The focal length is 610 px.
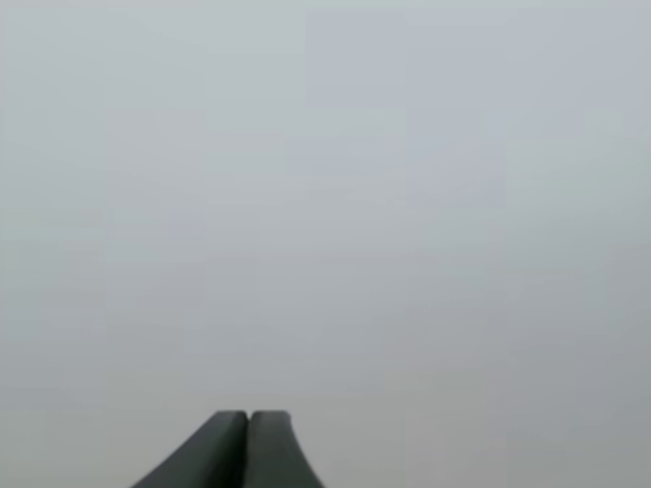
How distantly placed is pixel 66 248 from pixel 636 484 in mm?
433

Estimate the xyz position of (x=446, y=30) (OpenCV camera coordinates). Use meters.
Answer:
(0.088, -0.155, 0.456)

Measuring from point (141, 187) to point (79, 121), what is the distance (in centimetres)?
6.8

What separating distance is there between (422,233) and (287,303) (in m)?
0.108

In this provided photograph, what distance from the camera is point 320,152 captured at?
0.443 m

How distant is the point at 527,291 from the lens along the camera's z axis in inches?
16.86

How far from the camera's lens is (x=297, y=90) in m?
0.449

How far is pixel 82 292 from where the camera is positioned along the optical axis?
0.436m

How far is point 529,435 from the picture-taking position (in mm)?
416

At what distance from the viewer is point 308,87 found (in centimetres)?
45.0

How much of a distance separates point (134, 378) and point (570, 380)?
30.7cm

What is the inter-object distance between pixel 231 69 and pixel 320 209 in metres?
0.122

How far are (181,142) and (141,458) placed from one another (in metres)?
0.229

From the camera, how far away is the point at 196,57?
1.482 feet

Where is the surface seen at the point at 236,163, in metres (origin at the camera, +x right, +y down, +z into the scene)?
(-0.064, -0.057, 0.442)

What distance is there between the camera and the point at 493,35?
45.4 cm

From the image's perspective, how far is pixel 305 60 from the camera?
45.3 cm

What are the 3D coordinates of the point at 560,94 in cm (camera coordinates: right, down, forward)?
(16.9, -10.7, 44.6)
